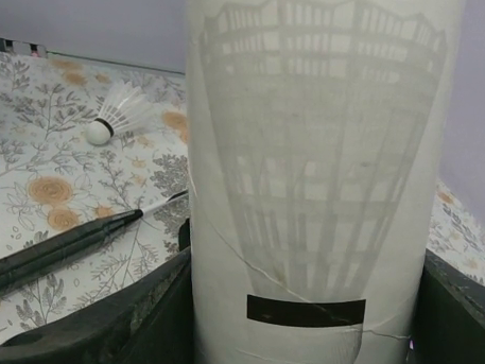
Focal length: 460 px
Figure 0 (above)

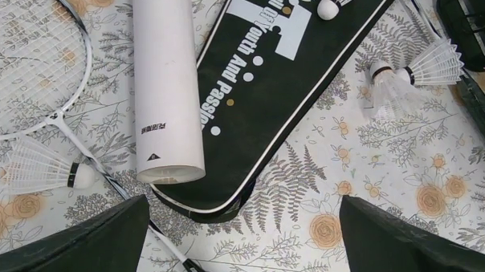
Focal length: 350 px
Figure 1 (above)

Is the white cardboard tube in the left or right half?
Left.

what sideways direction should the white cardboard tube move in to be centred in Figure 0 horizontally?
Left.

